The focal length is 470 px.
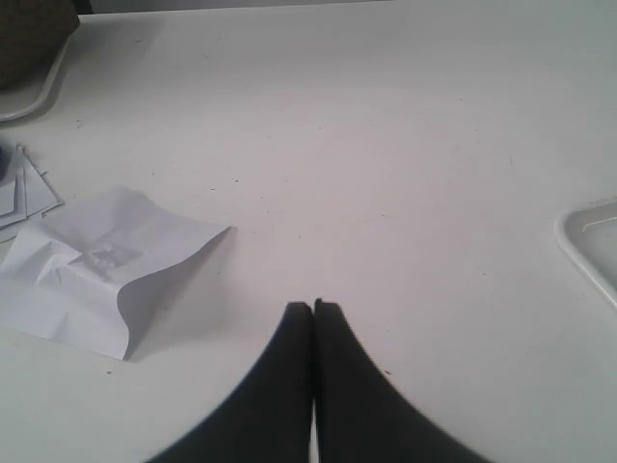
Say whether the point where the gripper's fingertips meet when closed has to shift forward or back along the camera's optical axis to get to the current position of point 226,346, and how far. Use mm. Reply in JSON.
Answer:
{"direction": "forward", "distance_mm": 151}

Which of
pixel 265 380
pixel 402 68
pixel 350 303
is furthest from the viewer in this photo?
pixel 402 68

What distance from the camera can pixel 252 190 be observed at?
0.369 m

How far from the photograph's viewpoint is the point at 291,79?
1.653 feet

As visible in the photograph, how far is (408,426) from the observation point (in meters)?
0.067

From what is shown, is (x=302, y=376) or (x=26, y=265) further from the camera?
(x=26, y=265)

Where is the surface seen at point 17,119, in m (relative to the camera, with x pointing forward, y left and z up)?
(0.466, 0.281, 0.088)

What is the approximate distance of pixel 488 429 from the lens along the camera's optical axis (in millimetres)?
230

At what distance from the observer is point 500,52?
1.723 feet

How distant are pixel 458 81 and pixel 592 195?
7.40 inches

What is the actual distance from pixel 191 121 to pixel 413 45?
0.894 feet

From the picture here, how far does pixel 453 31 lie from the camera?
57.0 cm

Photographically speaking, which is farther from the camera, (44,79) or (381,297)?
(44,79)

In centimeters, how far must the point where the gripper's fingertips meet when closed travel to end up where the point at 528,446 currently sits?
16.6

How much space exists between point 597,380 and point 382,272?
12.5cm

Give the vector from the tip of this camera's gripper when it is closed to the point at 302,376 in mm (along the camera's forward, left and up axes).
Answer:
(-36, 2, 3)

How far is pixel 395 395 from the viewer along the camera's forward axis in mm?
77

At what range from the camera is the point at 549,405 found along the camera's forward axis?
237 millimetres

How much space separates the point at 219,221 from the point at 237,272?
0.169ft

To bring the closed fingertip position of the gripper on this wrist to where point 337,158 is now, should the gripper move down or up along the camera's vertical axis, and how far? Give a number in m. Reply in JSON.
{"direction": "up", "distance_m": 0.075}

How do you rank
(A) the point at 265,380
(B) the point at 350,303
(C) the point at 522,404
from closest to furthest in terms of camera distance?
1. (A) the point at 265,380
2. (C) the point at 522,404
3. (B) the point at 350,303

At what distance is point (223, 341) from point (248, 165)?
16.6 cm

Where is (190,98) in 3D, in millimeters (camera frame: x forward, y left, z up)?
(482, 118, 113)

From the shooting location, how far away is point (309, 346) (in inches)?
3.66

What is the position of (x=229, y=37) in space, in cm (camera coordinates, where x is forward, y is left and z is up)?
(58.9, 9.5, 21.4)

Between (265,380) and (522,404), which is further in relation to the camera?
(522,404)

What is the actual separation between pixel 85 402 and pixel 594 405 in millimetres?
259
